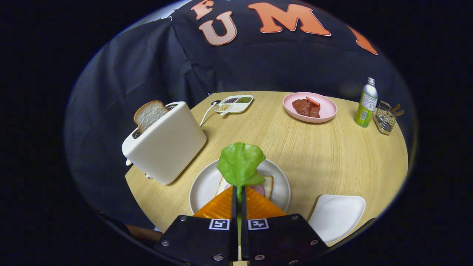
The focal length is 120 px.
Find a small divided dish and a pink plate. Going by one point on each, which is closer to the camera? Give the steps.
Small divided dish: at (234, 104), depth ≈ 50.6 cm
Pink plate: at (327, 109), depth ≈ 34.5 cm
Compare the depths: 34.5 < 50.6
Answer: pink plate
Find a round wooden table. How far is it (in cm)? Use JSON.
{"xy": [332, 154], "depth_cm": 22.9}
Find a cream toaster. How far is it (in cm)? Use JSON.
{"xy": [166, 142], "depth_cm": 24.1}
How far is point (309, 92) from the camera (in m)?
0.419
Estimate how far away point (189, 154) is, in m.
0.306
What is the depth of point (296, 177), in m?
0.223
